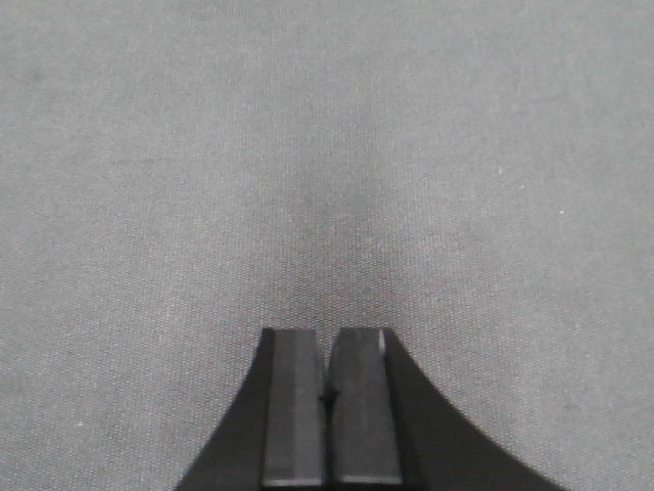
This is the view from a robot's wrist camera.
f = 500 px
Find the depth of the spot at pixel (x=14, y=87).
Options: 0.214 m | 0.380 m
0.380 m
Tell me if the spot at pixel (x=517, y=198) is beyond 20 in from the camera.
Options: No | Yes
No
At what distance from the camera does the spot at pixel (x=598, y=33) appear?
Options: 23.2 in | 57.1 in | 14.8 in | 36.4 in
14.8 in
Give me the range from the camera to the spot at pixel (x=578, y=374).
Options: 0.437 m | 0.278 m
0.278 m
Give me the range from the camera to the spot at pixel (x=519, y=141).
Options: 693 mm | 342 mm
342 mm
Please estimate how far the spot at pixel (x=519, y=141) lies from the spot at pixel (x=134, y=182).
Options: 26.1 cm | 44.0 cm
26.1 cm
